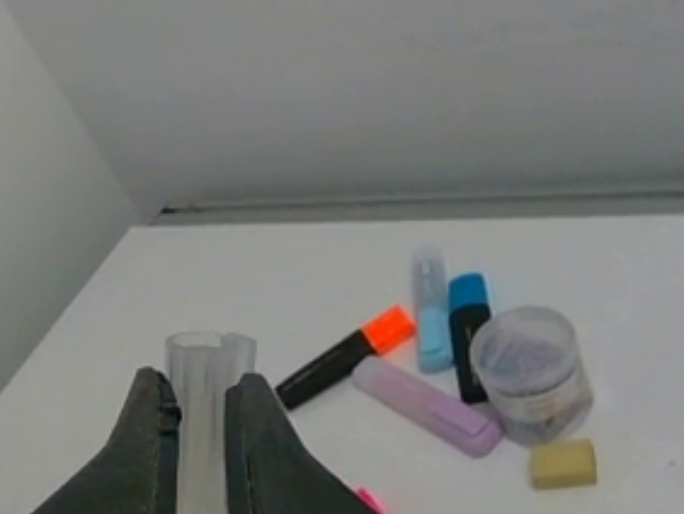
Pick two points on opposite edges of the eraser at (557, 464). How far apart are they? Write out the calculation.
Actual size: about 3.4 cm
Endpoints: (530, 467), (595, 461)
Apparent size = sqrt((595 - 530)^2 + (467 - 461)^2) = 65 px
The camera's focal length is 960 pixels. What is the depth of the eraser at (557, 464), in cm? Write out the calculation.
Depth = focal length * actual size / apparent size = 960 * 3.4 / 65 = 50.2 cm
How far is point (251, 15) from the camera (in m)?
0.812
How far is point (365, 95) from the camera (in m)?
0.806
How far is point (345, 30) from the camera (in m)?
0.771
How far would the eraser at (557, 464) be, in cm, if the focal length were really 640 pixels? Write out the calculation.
Depth = focal length * actual size / apparent size = 640 * 3.4 / 65 = 33.5 cm
